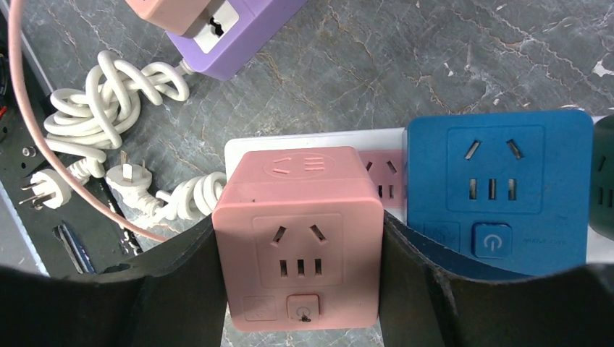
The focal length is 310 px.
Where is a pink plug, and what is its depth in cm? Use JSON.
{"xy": [299, 211], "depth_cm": 10.5}
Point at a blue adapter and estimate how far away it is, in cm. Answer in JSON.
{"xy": [499, 165], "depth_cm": 11.1}
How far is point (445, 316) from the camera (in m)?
0.065
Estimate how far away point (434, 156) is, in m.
0.116
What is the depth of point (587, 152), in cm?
10.3
